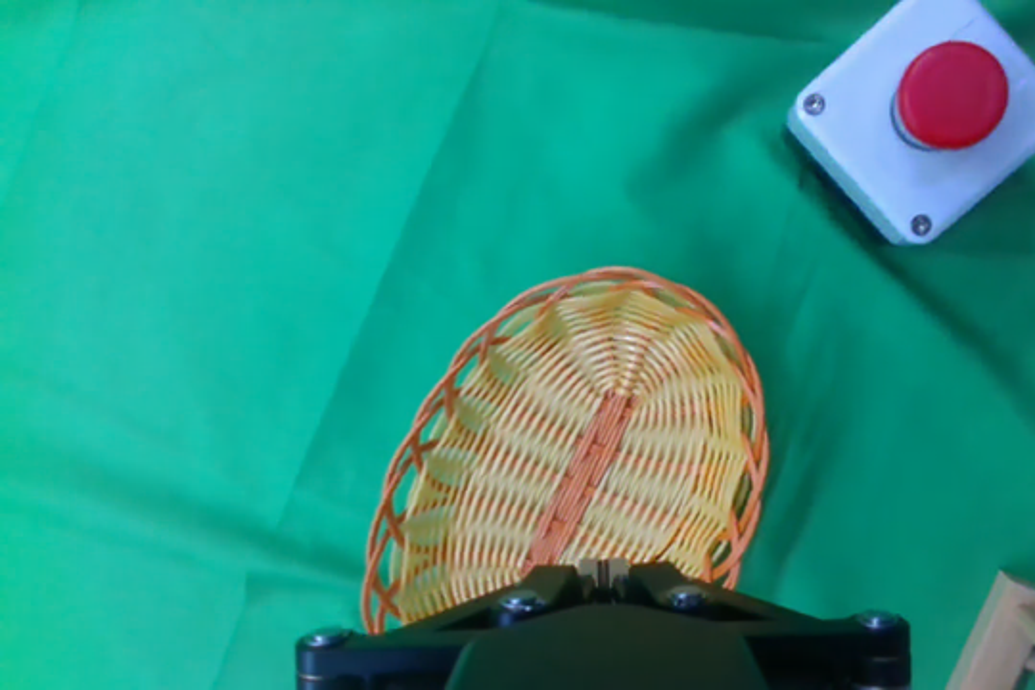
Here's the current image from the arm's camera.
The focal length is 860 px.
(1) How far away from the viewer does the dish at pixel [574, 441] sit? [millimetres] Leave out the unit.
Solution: 386
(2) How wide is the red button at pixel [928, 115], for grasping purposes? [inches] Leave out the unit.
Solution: 1.4
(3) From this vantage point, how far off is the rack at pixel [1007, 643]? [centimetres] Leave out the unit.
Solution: 37.7
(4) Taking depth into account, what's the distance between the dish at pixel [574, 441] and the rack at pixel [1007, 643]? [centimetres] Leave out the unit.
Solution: 20.7
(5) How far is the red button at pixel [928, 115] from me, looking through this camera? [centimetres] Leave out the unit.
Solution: 28.2
